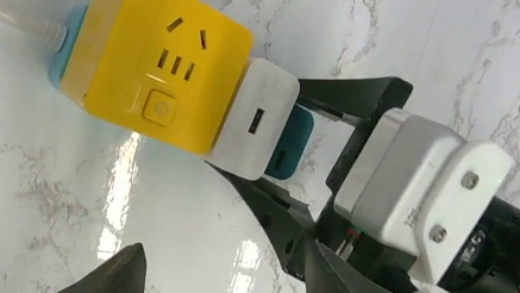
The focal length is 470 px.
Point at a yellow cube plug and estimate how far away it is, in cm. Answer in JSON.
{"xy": [156, 63], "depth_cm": 18.4}
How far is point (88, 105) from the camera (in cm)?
17.7
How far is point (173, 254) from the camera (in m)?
0.319
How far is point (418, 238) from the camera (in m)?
0.152
